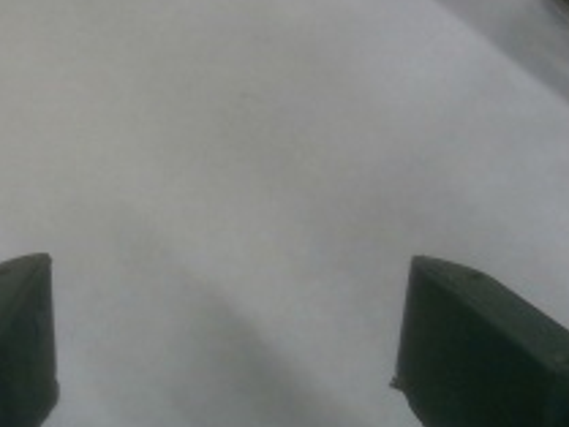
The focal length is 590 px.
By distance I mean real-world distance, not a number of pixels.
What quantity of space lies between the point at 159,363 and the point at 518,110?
4.76 inches

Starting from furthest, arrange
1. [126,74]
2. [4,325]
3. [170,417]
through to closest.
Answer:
[126,74]
[170,417]
[4,325]

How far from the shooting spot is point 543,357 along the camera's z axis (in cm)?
7.2

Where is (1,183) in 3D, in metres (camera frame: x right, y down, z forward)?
(-0.072, -0.008, 0.142)

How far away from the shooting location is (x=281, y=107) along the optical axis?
0.166m

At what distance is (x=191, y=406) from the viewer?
0.135 m

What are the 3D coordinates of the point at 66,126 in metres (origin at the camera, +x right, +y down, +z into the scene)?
(-0.058, -0.023, 0.151)

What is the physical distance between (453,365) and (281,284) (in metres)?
0.066

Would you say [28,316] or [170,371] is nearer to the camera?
[28,316]

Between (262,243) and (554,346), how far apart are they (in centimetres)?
8.6

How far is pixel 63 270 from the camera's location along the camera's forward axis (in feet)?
0.455

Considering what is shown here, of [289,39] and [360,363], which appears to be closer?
[360,363]

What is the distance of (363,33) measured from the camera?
17.9 cm

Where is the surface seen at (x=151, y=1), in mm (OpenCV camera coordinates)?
(-38, -61, 169)

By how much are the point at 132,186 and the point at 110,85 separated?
0.099 ft

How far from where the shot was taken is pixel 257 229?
153mm

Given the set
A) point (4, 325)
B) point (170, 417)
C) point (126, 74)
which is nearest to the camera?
point (4, 325)

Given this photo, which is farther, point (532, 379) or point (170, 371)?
point (170, 371)

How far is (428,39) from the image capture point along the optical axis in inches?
7.20

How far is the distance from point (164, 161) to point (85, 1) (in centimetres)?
5.5

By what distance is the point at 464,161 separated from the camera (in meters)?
0.172

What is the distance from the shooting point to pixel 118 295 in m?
0.140

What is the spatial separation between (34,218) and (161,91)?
0.162ft
